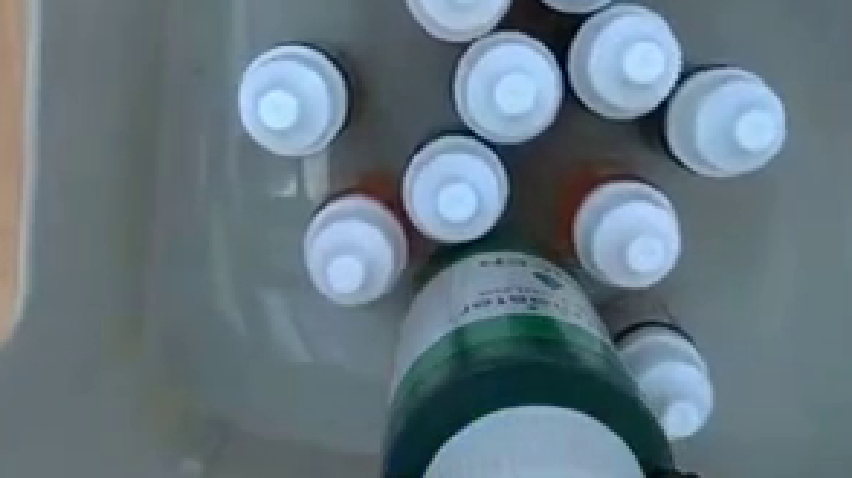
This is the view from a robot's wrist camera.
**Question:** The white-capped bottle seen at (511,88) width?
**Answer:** 0.018 m

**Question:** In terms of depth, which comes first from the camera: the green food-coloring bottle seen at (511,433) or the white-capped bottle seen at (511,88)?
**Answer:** The green food-coloring bottle

